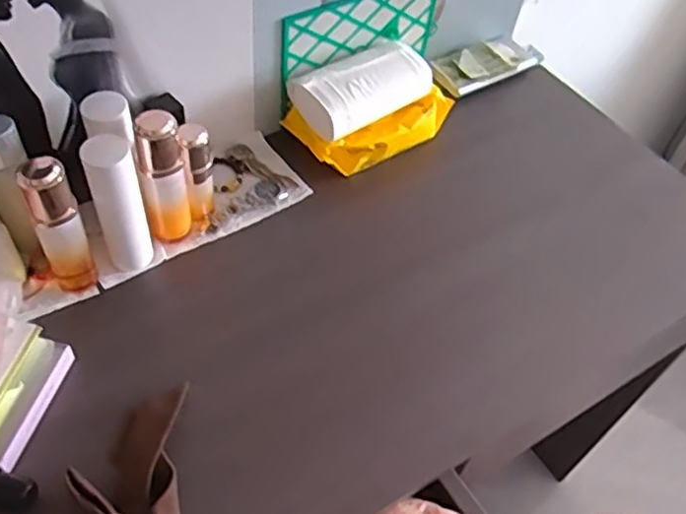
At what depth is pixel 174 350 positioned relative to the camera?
68.7 cm

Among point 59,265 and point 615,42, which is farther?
point 615,42

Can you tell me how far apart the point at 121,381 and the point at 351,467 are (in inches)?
9.48

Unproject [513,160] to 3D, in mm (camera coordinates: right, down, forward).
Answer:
(220, -126, 899)

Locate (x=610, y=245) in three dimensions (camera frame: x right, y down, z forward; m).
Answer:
(0.323, -0.014, 0.844)

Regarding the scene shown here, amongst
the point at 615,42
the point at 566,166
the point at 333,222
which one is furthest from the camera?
the point at 615,42

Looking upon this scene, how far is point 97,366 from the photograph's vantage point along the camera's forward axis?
2.224ft

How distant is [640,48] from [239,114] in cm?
106.0

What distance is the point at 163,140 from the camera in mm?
661

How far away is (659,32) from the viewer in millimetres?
1498

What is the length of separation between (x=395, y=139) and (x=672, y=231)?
363 mm

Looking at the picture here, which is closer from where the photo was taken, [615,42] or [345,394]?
[345,394]

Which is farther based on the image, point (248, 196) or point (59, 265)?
point (248, 196)

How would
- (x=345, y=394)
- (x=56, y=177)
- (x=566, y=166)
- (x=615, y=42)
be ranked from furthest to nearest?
1. (x=615, y=42)
2. (x=566, y=166)
3. (x=345, y=394)
4. (x=56, y=177)

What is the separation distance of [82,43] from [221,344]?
1.071 ft

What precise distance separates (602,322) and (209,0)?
0.544 metres

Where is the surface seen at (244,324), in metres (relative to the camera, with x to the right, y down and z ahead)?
(-0.102, 0.070, 0.710)

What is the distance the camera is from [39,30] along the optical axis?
0.621m

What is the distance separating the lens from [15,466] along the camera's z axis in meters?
0.604

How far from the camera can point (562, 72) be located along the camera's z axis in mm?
1525

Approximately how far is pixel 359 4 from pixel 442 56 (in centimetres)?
20.3

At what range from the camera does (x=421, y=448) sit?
65.1 cm

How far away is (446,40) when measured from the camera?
3.213ft
